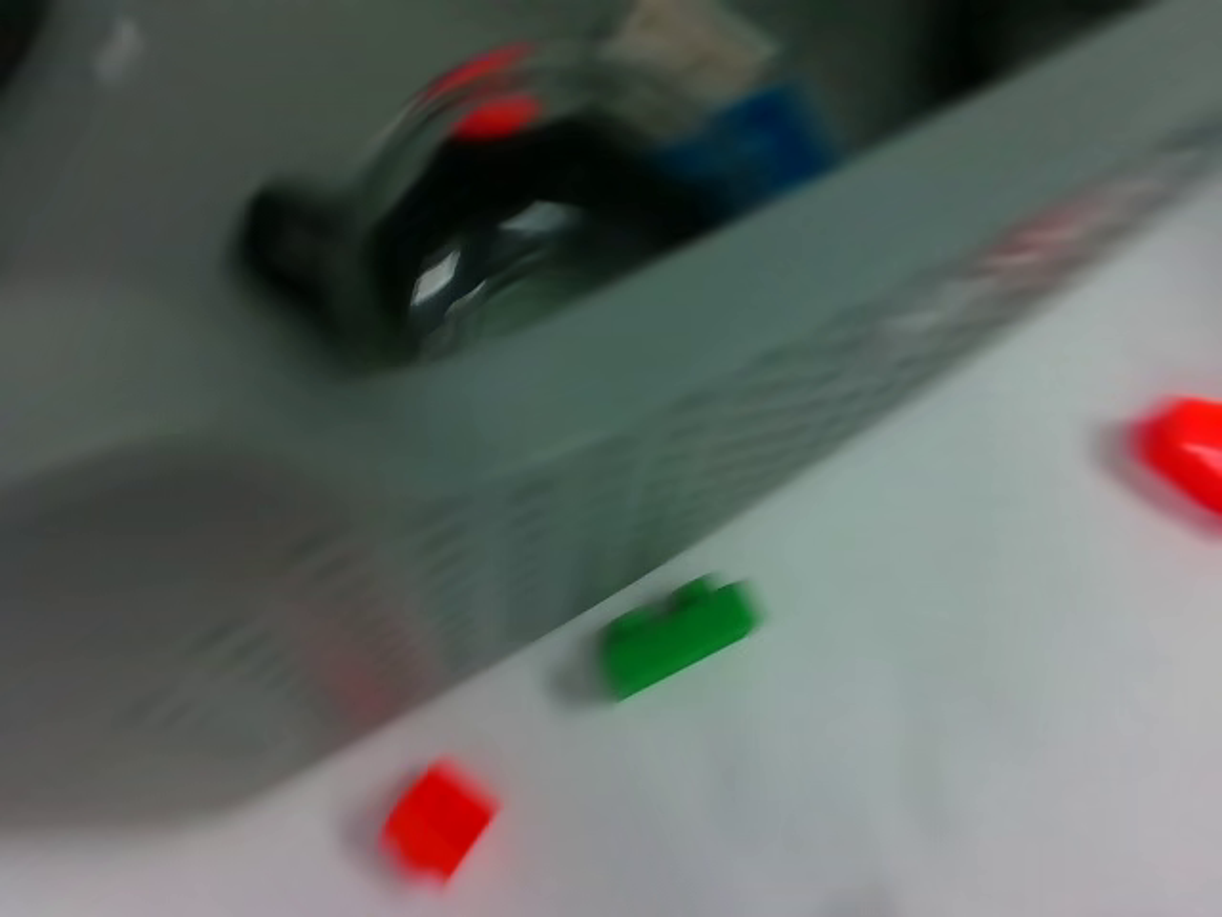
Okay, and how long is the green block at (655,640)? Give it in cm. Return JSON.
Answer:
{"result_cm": 3.2}
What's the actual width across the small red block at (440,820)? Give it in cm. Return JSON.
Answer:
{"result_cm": 1.9}
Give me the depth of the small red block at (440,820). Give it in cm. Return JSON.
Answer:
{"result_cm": 21.6}
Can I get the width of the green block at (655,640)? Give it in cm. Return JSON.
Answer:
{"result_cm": 1.4}
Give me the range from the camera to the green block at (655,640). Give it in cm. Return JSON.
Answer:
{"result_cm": 22.7}
